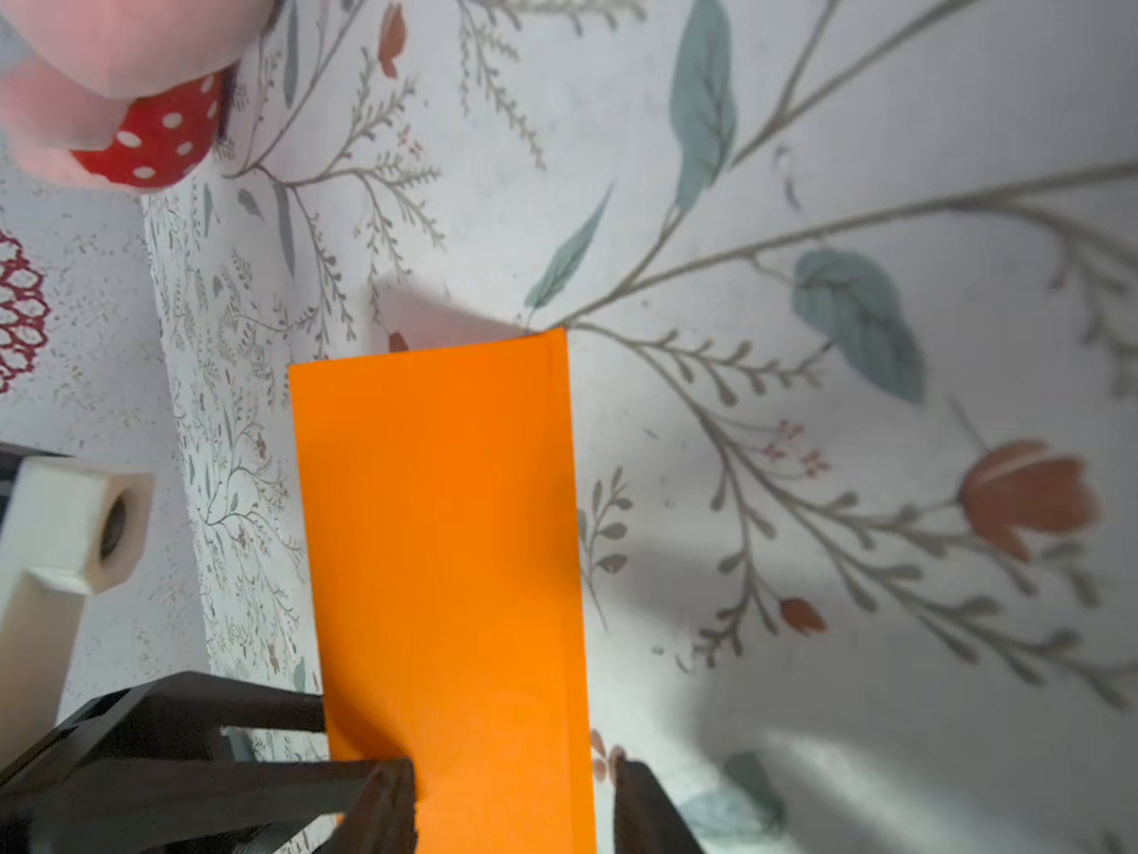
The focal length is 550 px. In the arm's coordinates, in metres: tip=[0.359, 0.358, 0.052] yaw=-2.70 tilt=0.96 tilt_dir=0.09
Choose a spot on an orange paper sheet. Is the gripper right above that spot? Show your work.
Orange paper sheet: pixel (432, 435)
Going straight down, the gripper lands at: (630, 722)
Gap right in the image ≈ -0.040 m
Gap up in the image ≈ 0.053 m
Image right, in the arm's axes = (cos(yaw), sin(yaw)) = (cos(-2.70), sin(-2.70)) = (-0.904, -0.427)
Image up, in the arm's axes = (-sin(yaw), cos(yaw)) = (0.427, -0.904)
Move = gap right · image right + gap up · image up = -0.040 · (-0.904, -0.427) + 0.053 · (0.427, -0.904) = (0.059, -0.031) m
New position = tip + move = (0.359, 0.358) + (0.059, -0.031) = (0.418, 0.327) m
Distance to move = √(0.059² + (-0.031)²) = 0.067 m
Lined up (within 0.02 m)? 0.067 ≥ 0.02, so no
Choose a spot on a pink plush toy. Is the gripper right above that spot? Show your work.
Pink plush toy: pixel (111, 107)
Going straight down, the gripper lands at: (630, 722)
Gap right in the image ≈ -0.194 m
Gap up in the image ≈ 0.154 m
Image right, in the arm's axes = (cos(yaw), sin(yaw)) = (cos(-2.70), sin(-2.70)) = (-0.904, -0.427)
Image up, in the arm's axes = (-sin(yaw), cos(yaw)) = (0.427, -0.904)
Move = gap right · image right + gap up · image up = -0.194 · (-0.904, -0.427) + 0.154 · (0.427, -0.904) = (0.241, -0.056) m
New position = tip + move = (0.359, 0.358) + (0.241, -0.056) = (0.600, 0.302) m
Distance to move = √(0.241² + (-0.056)²) = 0.247 m
Lined up (within 0.02 m)? 0.247 ≥ 0.02, so no
